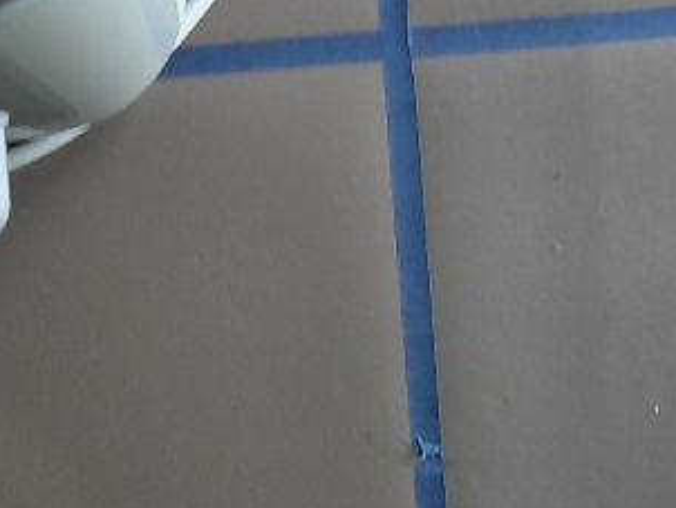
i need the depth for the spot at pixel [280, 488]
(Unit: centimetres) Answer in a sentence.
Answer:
Along the camera's viewing axis, the spot at pixel [280, 488] is 33.9 cm out.
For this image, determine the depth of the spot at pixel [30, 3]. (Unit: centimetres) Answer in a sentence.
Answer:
The scene depth at the spot at pixel [30, 3] is 16.5 cm.
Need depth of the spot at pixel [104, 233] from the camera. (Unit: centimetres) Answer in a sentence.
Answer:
The camera sees the spot at pixel [104, 233] at a depth of 33.1 cm.
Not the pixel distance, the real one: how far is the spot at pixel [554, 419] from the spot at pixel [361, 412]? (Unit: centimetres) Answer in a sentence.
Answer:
A string stretched from the spot at pixel [554, 419] to the spot at pixel [361, 412] would measure 6.4 cm.
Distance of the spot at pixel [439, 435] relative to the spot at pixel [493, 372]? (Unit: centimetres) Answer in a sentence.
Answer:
The segment joining the spot at pixel [493, 372] and the spot at pixel [439, 435] has a length of 2.7 cm.
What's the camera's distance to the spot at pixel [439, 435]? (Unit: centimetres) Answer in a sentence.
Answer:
From the lens, the spot at pixel [439, 435] is about 34.4 cm away.
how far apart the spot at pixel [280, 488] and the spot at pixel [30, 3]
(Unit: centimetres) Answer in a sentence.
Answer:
Measured in 3D, the distance from the spot at pixel [280, 488] to the spot at pixel [30, 3] is 21.2 cm.
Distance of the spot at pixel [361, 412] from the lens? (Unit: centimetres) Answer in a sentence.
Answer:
In this image, the depth of the spot at pixel [361, 412] is roughly 34.1 cm.
